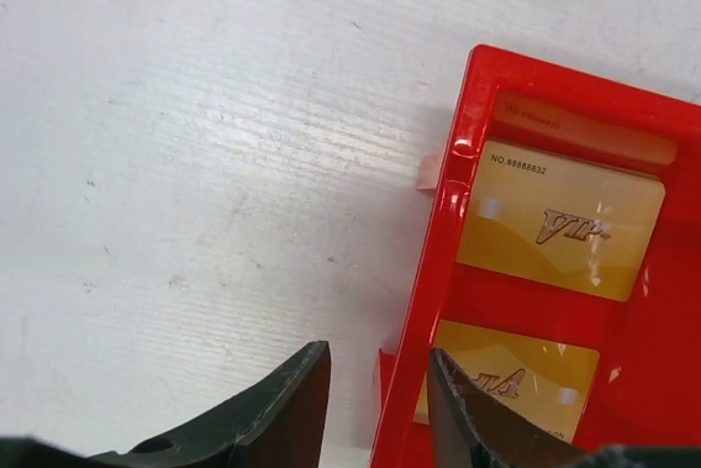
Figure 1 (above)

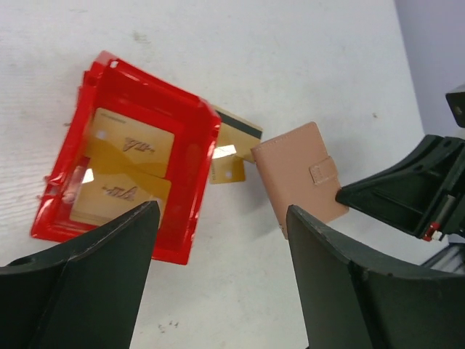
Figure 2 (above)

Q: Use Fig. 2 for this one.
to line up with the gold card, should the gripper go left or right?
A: Left.
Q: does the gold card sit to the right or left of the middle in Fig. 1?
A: Right.
